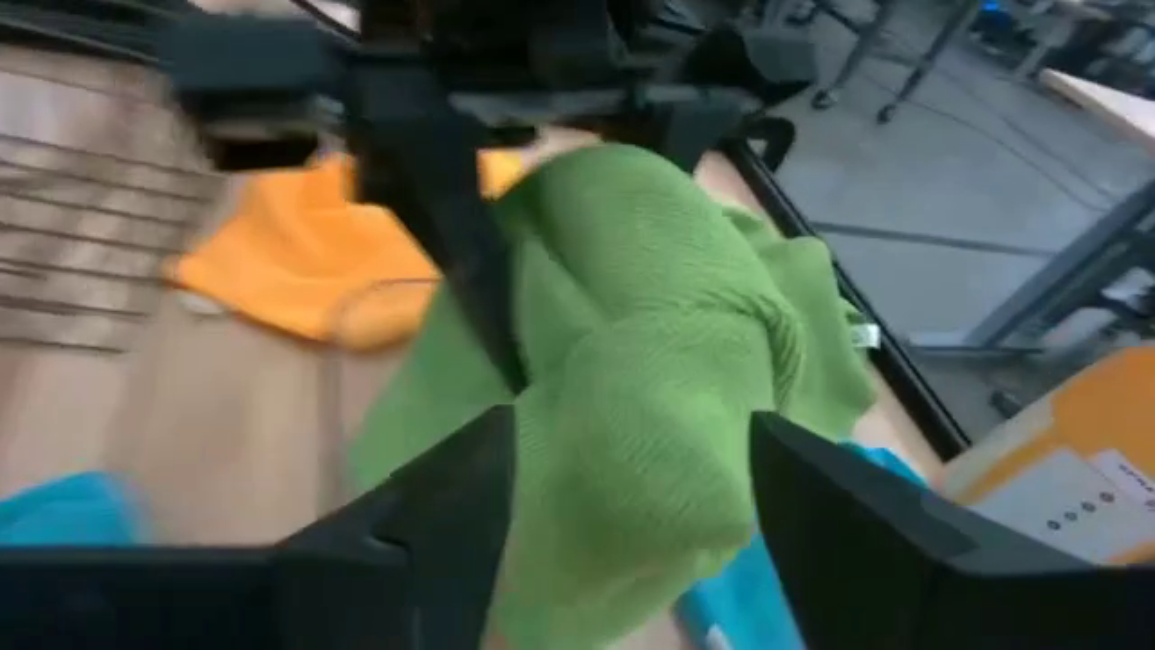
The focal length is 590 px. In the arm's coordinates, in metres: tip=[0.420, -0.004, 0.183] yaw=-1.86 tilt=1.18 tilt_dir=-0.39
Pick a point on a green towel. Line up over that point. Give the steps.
Green towel: at (683, 318)
Going straight down, the gripper lands at: (628, 447)
Error right in the picture ~ 0.011 m
Error up in the picture ~ 0.027 m
Picture right, in the arm's axes = (cos(yaw), sin(yaw)) = (cos(-1.86), sin(-1.86)) = (-0.285, -0.958)
Picture up, in the arm's axes = (-sin(yaw), cos(yaw)) = (0.958, -0.285)
Move = error right * picture right + error up * picture up = 0.011 * (-0.285, -0.958) + 0.027 * (0.958, -0.285) = (0.023, -0.018) m
Target = tip + move = (0.420, -0.004) + (0.023, -0.018) = (0.443, -0.022) m
Distance to move = sqrt(0.023**2 + (-0.018)**2) = 0.029 m
Lined up before moving (within 0.02 m)? 0.029 >= 0.02, so no
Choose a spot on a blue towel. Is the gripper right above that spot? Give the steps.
Blue towel: at (731, 611)
Going straight down, the gripper lands at: (628, 447)
Error right in the picture ~ 0.107 m
Error up in the picture ~ 0.041 m (measured parallel to the ground, though from here the point appears below the landing spot)
Picture right, in the arm's axes = (cos(yaw), sin(yaw)) = (cos(-1.86), sin(-1.86)) = (-0.285, -0.958)
Picture up, in the arm's axes = (-sin(yaw), cos(yaw)) = (0.958, -0.285)
Move = error right * picture right + error up * picture up = 0.107 * (-0.285, -0.958) + 0.041 * (0.958, -0.285) = (0.009, -0.114) m
Target = tip + move = (0.420, -0.004) + (0.009, -0.114) = (0.429, -0.118) m
Distance to move = sqrt(0.009**2 + (-0.114)**2) = 0.114 m
Lined up (within 0.02 m)? 0.114 >= 0.02, so no
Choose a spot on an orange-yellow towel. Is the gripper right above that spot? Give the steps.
Orange-yellow towel: at (307, 246)
Going straight down, the gripper lands at: (628, 447)
Error right in the picture ~ -0.141 m
Error up in the picture ~ 0.221 m
Picture right, in the arm's axes = (cos(yaw), sin(yaw)) = (cos(-1.86), sin(-1.86)) = (-0.285, -0.958)
Picture up, in the arm's axes = (-sin(yaw), cos(yaw)) = (0.958, -0.285)
Move = error right * picture right + error up * picture up = -0.141 * (-0.285, -0.958) + 0.221 * (0.958, -0.285) = (0.252, 0.072) m
Target = tip + move = (0.420, -0.004) + (0.252, 0.072) = (0.672, 0.068) m
Distance to move = sqrt(0.252**2 + 0.072**2) = 0.262 m
Lined up (within 0.02 m)? 0.262 >= 0.02, so no
